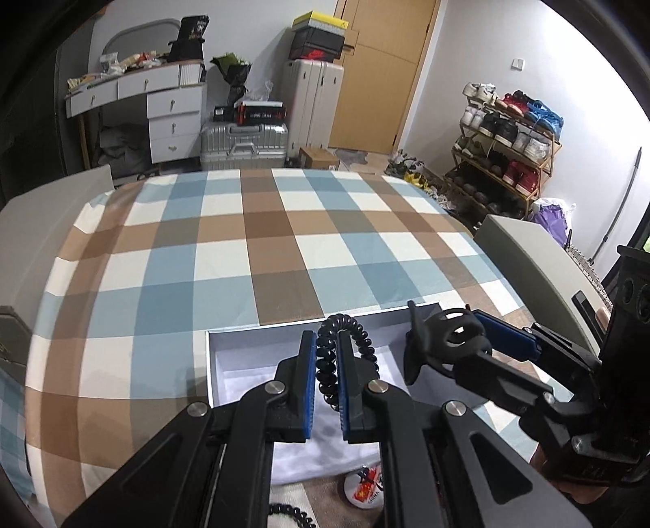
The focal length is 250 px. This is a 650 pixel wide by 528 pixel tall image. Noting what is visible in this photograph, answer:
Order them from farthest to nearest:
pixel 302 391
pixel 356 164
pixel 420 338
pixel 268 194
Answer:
1. pixel 356 164
2. pixel 268 194
3. pixel 420 338
4. pixel 302 391

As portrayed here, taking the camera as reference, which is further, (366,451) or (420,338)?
(366,451)

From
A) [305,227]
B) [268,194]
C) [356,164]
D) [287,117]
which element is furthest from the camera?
[356,164]

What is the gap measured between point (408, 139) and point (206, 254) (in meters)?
2.45

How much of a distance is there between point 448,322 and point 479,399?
0.311 feet

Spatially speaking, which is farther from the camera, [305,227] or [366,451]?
[305,227]

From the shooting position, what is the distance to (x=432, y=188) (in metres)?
1.63

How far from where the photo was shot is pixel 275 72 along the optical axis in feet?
4.42

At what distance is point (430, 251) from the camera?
0.36 meters

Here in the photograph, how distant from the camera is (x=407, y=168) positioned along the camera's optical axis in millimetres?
1712

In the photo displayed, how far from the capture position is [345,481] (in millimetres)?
133

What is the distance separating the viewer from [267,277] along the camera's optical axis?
265 mm

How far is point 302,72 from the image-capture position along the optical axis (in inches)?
41.70

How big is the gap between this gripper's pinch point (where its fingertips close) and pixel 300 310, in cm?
11.5

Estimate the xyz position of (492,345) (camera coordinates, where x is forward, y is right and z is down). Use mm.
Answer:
(127, 105, 43)

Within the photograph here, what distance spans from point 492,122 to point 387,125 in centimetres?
120.5

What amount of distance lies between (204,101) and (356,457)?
1738mm

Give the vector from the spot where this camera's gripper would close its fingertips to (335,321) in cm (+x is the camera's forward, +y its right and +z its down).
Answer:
(0.2, 0.5, -1.1)

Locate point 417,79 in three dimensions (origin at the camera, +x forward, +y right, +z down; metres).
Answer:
(1.638, 0.835, -1.809)

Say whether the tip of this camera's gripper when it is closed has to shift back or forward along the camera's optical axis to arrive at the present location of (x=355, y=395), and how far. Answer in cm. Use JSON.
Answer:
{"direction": "back", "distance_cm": 5.5}

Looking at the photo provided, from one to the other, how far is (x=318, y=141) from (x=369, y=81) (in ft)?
2.93

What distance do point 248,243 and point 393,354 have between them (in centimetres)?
21.0

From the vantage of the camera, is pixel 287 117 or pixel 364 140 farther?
pixel 364 140

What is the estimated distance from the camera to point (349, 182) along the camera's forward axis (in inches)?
18.94

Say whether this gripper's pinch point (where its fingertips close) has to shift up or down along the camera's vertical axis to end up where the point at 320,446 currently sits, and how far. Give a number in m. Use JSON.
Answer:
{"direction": "down", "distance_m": 0.090}

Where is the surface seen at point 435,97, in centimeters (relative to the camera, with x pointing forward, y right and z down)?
(162.0, 96.9, -159.0)

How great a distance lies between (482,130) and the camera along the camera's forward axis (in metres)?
1.06
